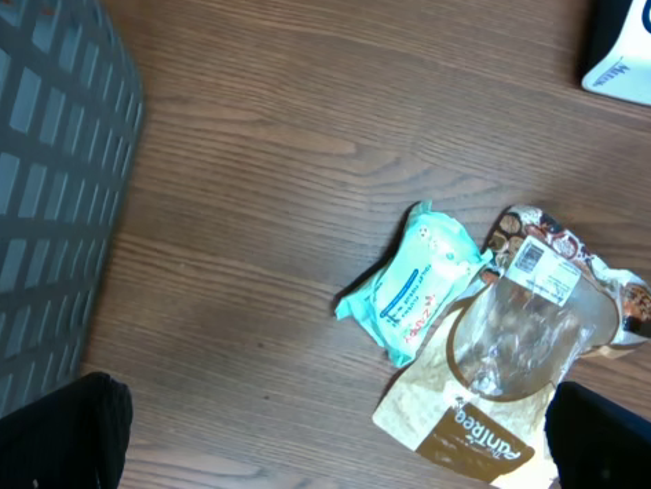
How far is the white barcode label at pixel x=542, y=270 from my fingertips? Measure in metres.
Distance is 0.315 m.

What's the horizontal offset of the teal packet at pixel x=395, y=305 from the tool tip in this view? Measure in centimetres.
4.8 cm right, approximately.

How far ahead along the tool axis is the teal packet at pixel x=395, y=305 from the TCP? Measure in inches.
Close to 8.9 in.

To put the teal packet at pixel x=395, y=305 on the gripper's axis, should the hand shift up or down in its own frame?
In the tool frame, the vertical direction toward the teal packet at pixel x=395, y=305 is down.

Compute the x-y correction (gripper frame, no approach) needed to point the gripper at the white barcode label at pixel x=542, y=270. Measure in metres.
Move the gripper 0.168 m right and 0.107 m down.

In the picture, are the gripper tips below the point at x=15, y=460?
No.

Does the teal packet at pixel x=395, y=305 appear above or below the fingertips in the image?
In the image, the teal packet at pixel x=395, y=305 is above the fingertips.

